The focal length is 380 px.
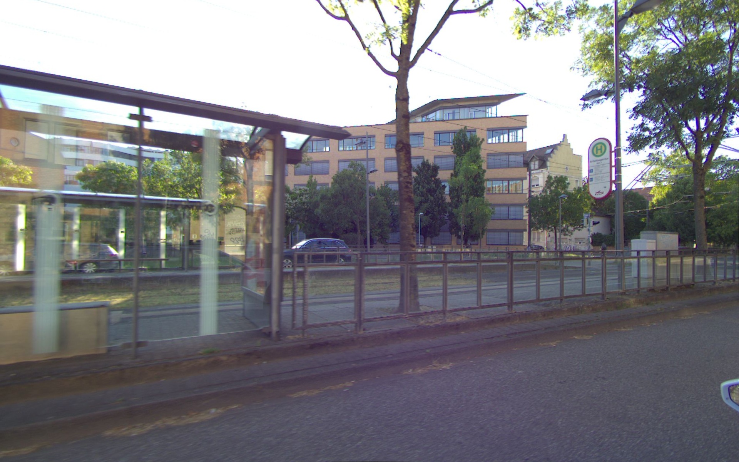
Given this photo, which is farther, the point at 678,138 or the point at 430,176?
the point at 430,176

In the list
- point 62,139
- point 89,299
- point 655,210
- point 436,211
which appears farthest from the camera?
point 655,210

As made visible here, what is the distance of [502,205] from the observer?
53.8 metres

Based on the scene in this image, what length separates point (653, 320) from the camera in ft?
23.6

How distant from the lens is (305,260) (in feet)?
14.7

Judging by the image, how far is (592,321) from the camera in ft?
21.0

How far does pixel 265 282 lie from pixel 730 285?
13.4 metres

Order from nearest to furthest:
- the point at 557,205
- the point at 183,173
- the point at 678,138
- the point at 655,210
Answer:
the point at 678,138, the point at 183,173, the point at 557,205, the point at 655,210

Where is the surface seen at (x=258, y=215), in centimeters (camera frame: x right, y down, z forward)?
(-139, -21, 465)

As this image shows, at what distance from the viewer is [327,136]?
4.72 metres

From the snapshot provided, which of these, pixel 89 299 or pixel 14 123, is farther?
pixel 89 299

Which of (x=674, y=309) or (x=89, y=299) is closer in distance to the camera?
(x=674, y=309)

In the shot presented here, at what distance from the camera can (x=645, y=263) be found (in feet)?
29.5

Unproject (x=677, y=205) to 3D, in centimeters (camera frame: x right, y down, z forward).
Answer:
(4526, -406, 5628)

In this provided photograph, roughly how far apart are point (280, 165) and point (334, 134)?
823 mm

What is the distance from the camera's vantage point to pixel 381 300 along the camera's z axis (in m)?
6.93

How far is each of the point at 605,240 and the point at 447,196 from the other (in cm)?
3062

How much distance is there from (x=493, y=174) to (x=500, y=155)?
2820 mm

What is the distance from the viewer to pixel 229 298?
915cm

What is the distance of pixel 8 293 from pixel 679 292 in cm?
1679

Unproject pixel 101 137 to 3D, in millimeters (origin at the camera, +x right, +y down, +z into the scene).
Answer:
(-3400, -1167, 4758)

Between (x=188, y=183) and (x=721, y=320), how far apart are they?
2440 centimetres

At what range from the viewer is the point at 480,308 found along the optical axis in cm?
633
